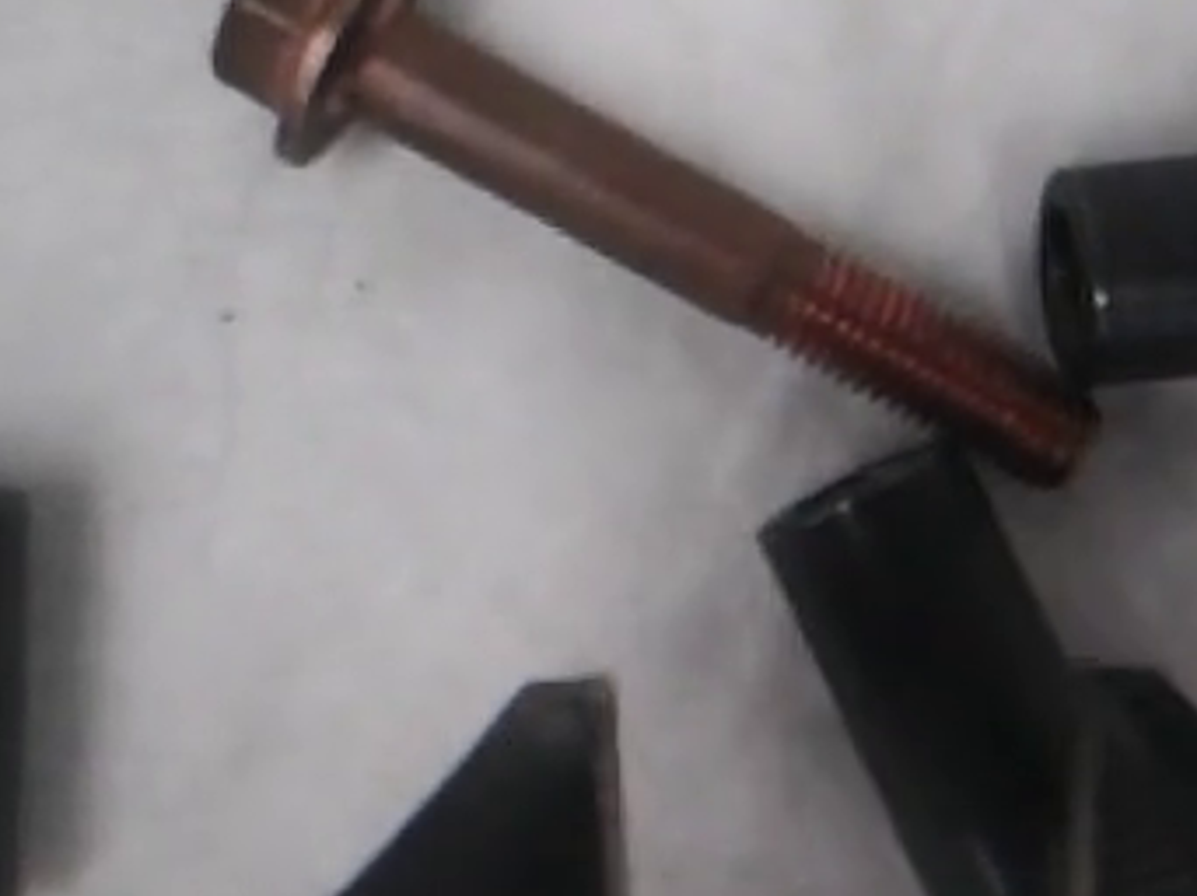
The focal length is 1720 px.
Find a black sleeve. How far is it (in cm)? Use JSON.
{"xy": [925, 680], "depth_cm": 12.6}
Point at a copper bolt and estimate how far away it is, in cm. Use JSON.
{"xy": [614, 190], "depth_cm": 13.0}
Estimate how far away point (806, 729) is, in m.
0.146
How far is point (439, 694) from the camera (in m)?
0.144
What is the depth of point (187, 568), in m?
0.143
